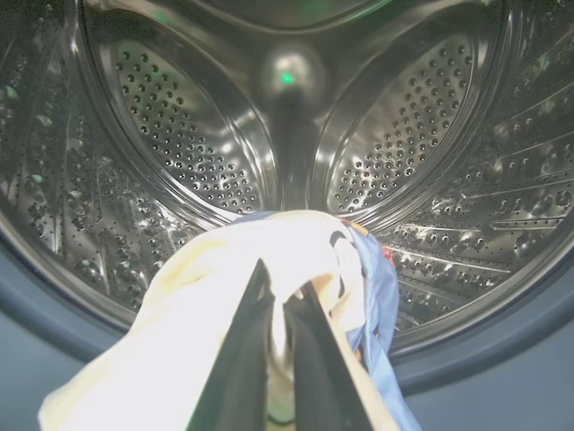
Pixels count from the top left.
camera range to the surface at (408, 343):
0.19 meters
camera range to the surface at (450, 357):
0.16 meters
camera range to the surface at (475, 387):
0.15 meters
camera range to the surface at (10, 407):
0.12 meters
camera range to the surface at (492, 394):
0.14 meters
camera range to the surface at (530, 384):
0.13 meters
